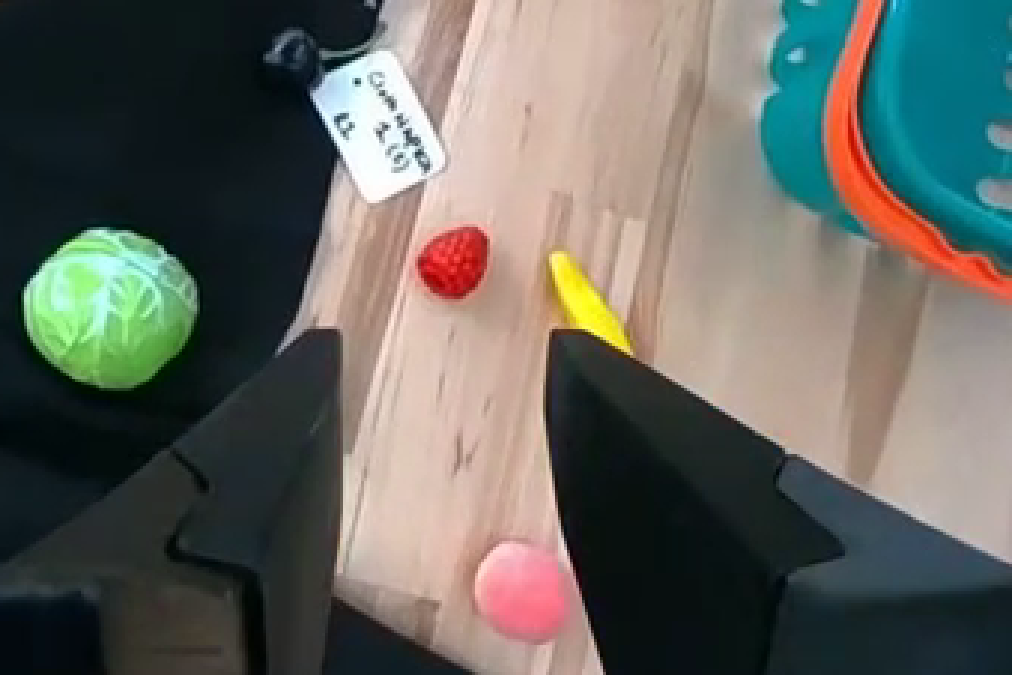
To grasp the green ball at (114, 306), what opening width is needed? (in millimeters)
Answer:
49 millimeters
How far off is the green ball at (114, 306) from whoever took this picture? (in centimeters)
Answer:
28.6 centimeters
